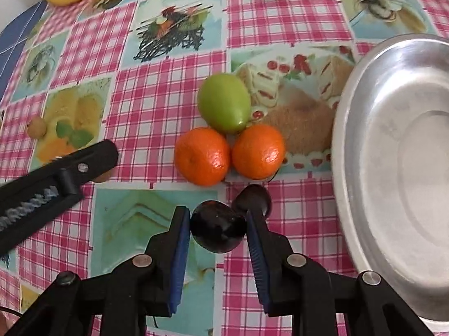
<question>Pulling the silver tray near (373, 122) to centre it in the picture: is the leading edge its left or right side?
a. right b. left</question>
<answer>b</answer>
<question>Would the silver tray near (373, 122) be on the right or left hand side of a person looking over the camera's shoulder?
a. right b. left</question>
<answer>a</answer>
